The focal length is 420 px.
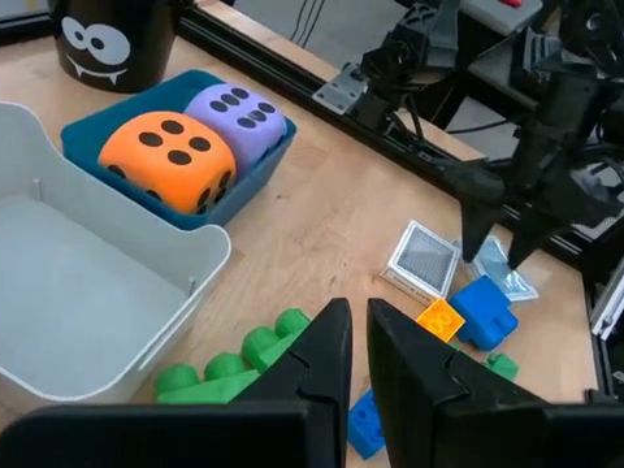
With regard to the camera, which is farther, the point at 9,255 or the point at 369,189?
the point at 369,189

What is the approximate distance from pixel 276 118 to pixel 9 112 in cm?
20.3

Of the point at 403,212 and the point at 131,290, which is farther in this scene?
the point at 403,212

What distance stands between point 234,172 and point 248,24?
0.461 metres

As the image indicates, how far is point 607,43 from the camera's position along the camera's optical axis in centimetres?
35.0

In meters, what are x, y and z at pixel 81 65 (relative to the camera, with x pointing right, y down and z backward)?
(-0.238, -0.174, -0.436)

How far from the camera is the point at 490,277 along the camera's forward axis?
0.469 meters

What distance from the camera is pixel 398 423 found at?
0.079m

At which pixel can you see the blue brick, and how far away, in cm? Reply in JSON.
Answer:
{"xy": [362, 419], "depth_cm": 29.0}

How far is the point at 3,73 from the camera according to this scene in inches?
16.57

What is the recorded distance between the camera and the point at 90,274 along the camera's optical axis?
30.6 cm

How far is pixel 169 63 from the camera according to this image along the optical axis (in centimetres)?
54.9

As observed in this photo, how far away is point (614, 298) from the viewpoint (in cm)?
49.8

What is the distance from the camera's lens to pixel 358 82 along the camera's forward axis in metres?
0.651

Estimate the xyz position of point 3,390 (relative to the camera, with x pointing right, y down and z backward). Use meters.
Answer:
(-0.151, 0.077, -0.205)

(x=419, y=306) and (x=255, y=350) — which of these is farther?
(x=419, y=306)

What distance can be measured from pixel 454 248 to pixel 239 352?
0.963 feet
